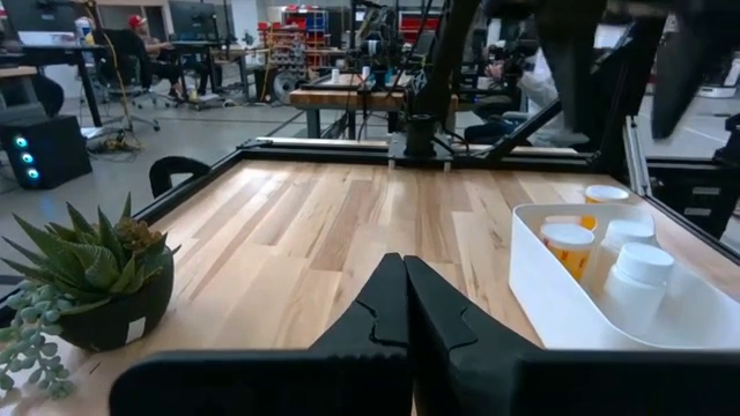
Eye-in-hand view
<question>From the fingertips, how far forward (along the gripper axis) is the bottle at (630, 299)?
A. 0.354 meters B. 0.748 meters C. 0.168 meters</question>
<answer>C</answer>
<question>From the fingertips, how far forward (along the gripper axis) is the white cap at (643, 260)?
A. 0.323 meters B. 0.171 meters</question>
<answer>B</answer>
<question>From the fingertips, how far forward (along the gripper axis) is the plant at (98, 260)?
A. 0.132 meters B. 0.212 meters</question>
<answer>A</answer>
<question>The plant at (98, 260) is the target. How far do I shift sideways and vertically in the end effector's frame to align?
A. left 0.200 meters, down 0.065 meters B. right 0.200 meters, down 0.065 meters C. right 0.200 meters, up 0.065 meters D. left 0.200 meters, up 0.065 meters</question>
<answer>A</answer>
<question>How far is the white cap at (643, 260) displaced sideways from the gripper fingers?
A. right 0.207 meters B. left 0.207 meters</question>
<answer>A</answer>
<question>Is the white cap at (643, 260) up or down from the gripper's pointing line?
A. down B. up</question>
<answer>A</answer>
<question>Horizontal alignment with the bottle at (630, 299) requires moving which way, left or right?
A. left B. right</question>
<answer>B</answer>
